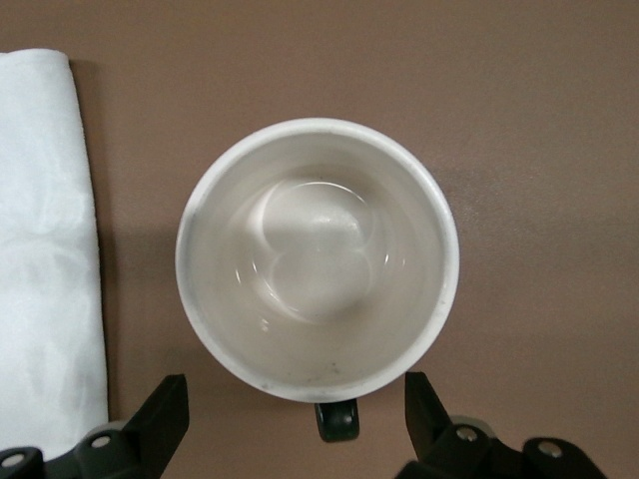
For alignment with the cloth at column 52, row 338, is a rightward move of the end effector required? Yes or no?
no

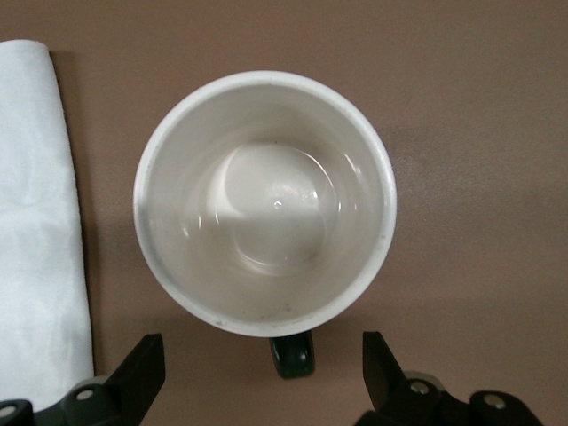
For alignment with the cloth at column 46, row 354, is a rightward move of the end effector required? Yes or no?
no

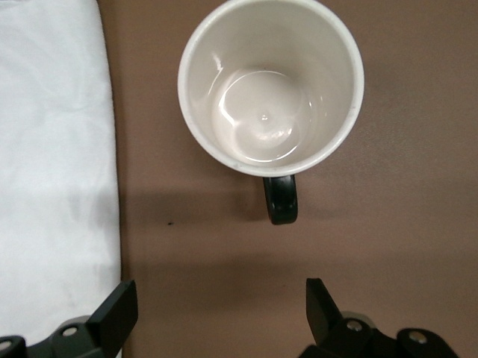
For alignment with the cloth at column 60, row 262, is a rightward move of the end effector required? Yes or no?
no

